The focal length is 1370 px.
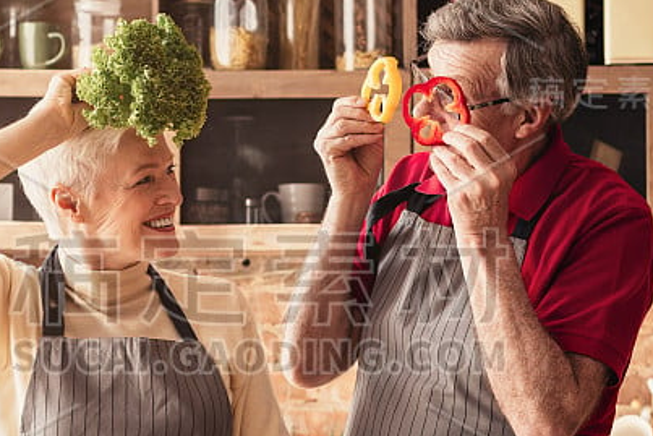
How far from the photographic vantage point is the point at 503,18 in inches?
82.0

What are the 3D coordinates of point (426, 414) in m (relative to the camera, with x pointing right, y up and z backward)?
(0.15, -0.30, -2.06)

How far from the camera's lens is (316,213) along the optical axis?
3.41 meters

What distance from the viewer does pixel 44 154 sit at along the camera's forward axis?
203cm

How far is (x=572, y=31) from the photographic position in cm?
210

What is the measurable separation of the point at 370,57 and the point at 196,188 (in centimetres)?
54

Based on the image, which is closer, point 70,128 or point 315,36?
point 70,128

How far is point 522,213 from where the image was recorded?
2.13m

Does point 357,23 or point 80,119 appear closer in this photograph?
point 80,119

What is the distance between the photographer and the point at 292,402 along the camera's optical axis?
3.79 metres

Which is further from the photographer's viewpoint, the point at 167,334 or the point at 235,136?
the point at 235,136

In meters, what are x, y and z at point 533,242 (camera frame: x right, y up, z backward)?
(0.31, -0.04, -2.08)

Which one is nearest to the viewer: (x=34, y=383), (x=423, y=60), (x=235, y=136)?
(x=34, y=383)

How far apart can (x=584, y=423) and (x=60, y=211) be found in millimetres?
823

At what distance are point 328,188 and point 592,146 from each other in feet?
2.14

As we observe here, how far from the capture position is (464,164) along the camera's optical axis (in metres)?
2.00

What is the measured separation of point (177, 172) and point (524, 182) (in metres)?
1.43

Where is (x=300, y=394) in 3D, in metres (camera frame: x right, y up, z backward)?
(-0.07, -0.49, -3.79)

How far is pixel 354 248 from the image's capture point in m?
2.23

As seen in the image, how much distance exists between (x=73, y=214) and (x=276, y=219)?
143cm

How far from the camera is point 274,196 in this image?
11.2 feet

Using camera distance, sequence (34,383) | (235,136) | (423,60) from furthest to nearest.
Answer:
(235,136), (423,60), (34,383)

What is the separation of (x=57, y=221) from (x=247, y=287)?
180 centimetres
